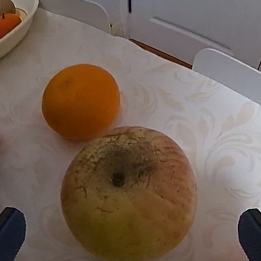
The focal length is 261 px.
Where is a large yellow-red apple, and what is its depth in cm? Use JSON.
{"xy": [128, 193], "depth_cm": 10.9}
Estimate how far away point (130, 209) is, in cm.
10.6
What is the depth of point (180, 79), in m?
0.231
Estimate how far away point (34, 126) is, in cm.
20.5
